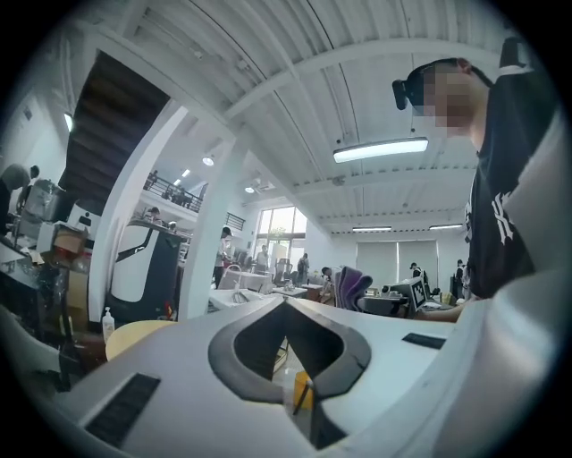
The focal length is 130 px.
[request] Depth order question: does the spot at (386, 131) come after the spot at (270, 139) going away from the camera?
a: Yes b: No
[reply] b: No
[request] What's the distance to the spot at (219, 173) from the camera position?
a: 3.85 meters b: 1.30 meters c: 6.63 meters d: 2.24 meters
[reply] b: 1.30 meters
[request] Looking at this photo, what's the depth of the spot at (211, 205)?
a: 0.72 meters b: 1.19 meters
[reply] b: 1.19 meters
[request] distance camera the spot at (180, 223)
a: 5.01 meters b: 10.46 meters
[reply] a: 5.01 meters
[request] Checking: how far is the spot at (372, 267) from my camera right now?
a: 8.83 meters b: 1.03 meters c: 4.31 meters d: 2.10 meters
[reply] c: 4.31 meters
